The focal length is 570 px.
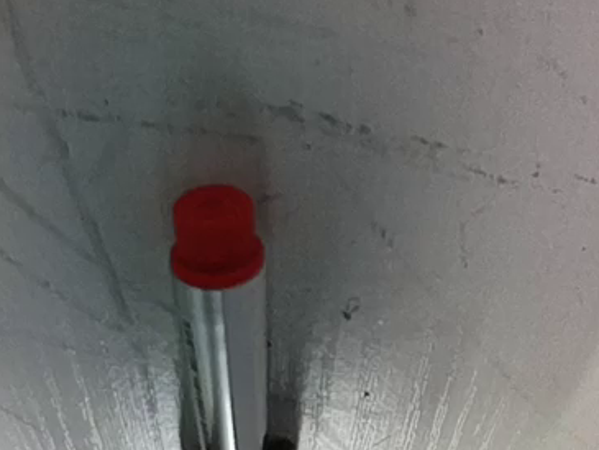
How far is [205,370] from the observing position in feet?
0.233

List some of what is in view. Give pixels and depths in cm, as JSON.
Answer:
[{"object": "marker", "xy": [222, 367], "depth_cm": 7.0}]

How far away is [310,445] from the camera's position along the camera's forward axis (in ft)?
0.322

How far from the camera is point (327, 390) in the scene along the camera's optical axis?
89 millimetres

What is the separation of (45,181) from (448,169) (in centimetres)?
5.1

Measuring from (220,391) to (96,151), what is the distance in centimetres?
3.5

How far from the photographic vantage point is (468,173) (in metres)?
0.069

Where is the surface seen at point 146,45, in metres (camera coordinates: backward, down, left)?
(-0.058, -0.020, 0.017)

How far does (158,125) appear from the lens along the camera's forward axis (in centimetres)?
6.3

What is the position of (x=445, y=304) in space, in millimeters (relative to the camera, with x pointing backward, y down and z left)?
(-81, 12, -21)

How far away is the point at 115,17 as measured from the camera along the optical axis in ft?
0.184

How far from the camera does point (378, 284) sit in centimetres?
7.8

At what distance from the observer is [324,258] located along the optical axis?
0.247ft

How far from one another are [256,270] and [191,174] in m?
0.014

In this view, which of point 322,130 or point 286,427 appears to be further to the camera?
point 286,427

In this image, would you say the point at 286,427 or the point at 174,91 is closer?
the point at 174,91

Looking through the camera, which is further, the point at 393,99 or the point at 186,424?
the point at 186,424
